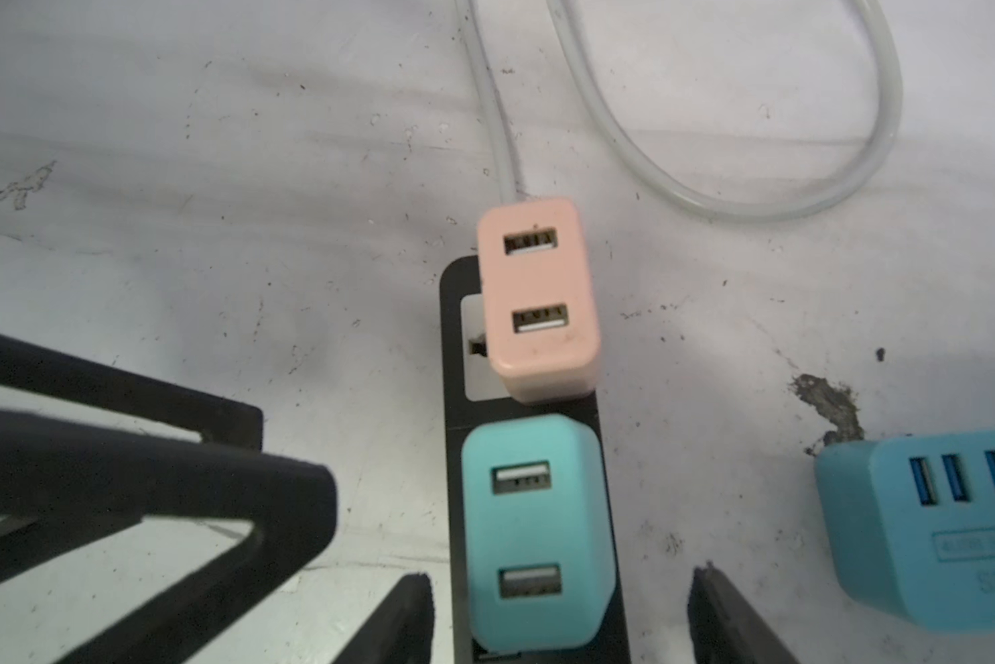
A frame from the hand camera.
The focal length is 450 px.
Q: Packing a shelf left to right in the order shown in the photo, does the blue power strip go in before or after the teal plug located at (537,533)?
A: after
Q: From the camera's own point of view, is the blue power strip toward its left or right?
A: right
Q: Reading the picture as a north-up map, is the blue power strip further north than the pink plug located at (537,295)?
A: no
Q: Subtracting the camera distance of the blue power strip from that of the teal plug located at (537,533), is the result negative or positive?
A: negative
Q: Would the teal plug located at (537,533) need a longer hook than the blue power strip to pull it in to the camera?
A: no
